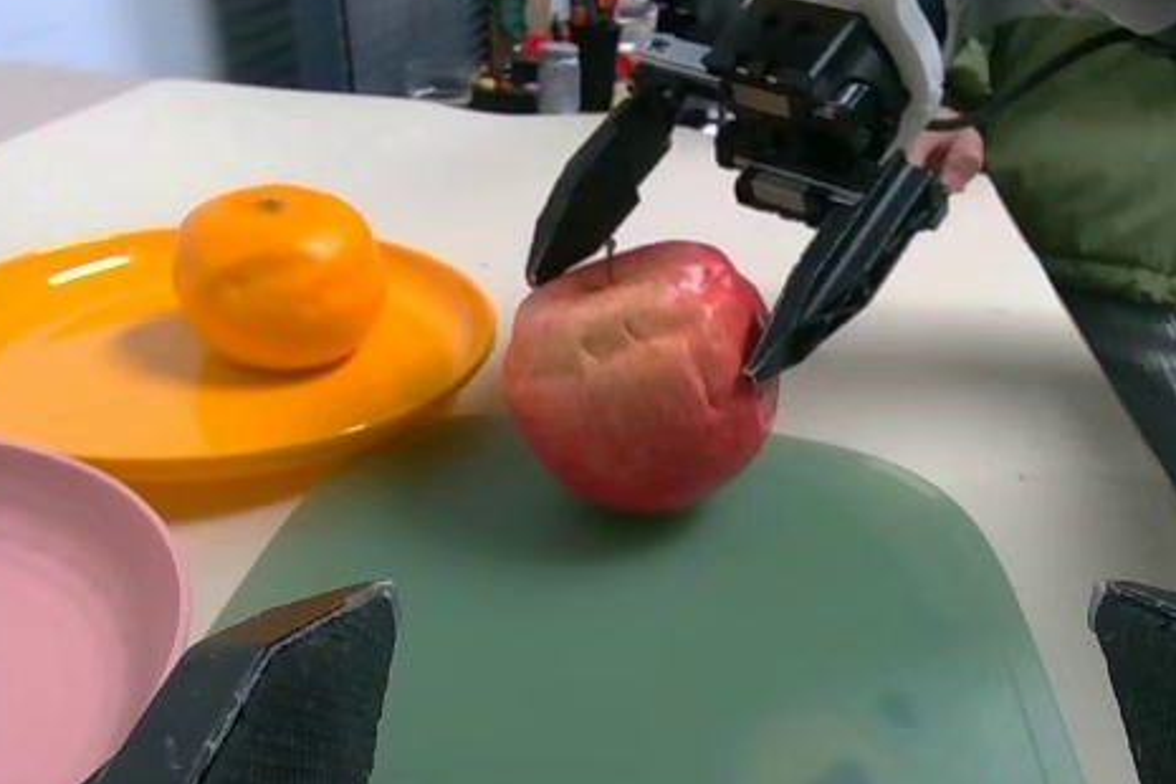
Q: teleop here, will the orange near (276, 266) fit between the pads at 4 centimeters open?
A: No.
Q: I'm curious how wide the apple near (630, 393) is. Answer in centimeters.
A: 6.8 centimeters.
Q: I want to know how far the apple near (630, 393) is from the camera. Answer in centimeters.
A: 25.9 centimeters.
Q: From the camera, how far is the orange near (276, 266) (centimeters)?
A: 33.3 centimeters.
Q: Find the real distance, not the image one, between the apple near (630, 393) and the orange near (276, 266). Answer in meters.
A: 0.151 meters.
